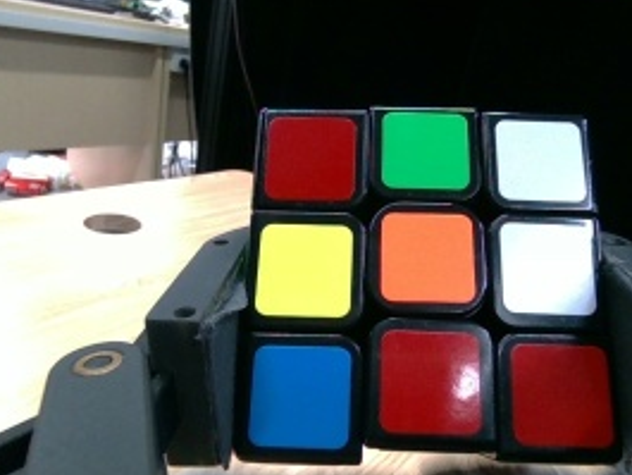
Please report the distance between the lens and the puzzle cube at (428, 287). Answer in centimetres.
~8.7 centimetres

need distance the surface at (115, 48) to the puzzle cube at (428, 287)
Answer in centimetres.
~186.0 centimetres

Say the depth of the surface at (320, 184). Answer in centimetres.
~9.6 centimetres

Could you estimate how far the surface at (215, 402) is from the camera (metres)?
~0.076 metres

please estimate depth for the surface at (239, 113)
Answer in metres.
~1.554 metres

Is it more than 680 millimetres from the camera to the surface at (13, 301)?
no

